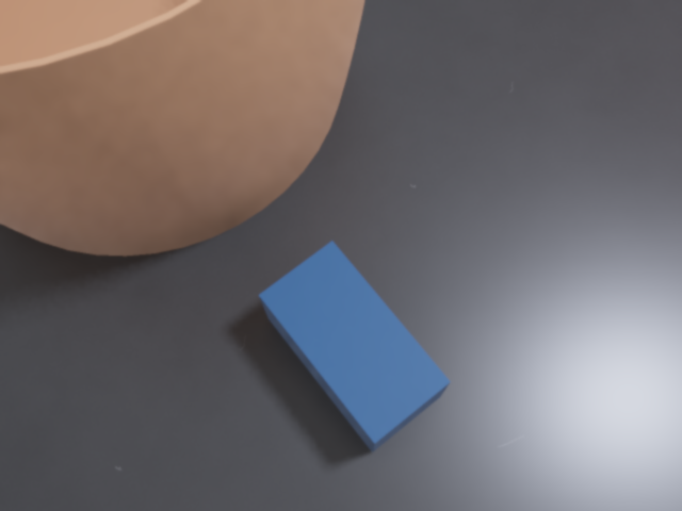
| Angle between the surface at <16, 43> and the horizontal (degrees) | 0 |
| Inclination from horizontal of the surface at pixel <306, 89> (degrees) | 84 |
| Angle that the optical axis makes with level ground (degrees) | 71 |
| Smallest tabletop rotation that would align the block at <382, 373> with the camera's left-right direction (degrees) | 52 |
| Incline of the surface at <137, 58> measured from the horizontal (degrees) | 88 |
